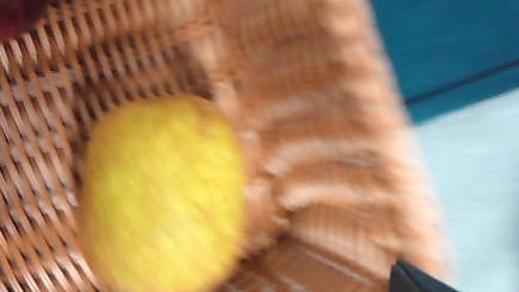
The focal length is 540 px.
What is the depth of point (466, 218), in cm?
24.3
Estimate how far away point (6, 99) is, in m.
0.203
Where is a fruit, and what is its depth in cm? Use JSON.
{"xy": [161, 195], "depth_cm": 16.8}
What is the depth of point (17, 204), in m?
0.205
